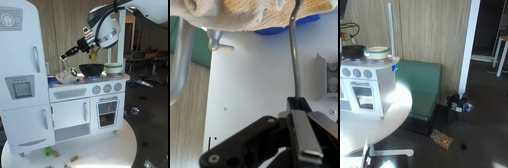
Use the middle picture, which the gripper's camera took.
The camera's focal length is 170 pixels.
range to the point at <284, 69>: 29cm
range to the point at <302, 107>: 15cm
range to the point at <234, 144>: 9cm
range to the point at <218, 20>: 18cm
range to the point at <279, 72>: 29cm
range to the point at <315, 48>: 27cm
